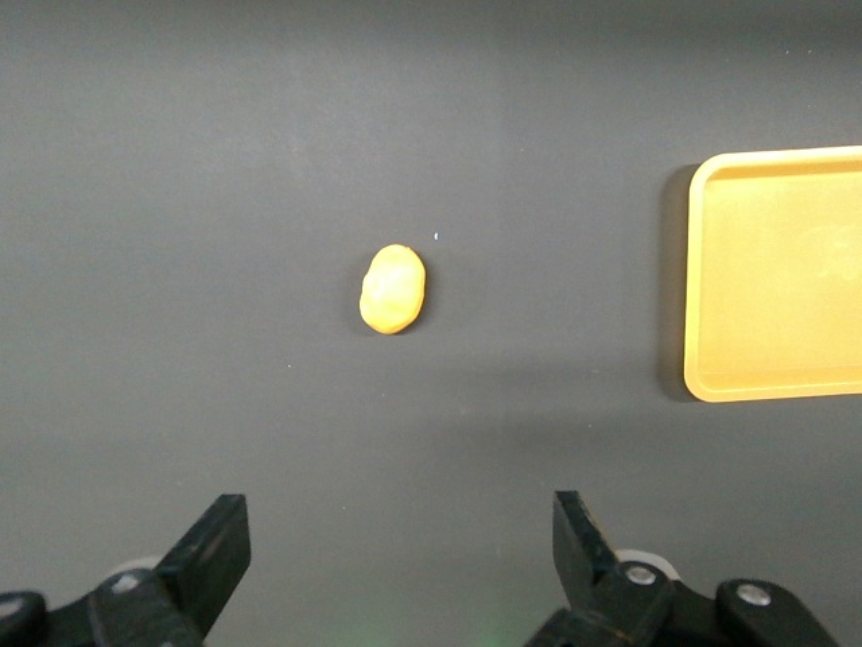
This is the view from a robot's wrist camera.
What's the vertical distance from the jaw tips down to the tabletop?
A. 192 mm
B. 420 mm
B
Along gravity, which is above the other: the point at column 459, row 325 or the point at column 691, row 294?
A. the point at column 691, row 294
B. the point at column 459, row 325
A
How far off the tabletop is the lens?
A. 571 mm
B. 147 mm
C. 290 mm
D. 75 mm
A
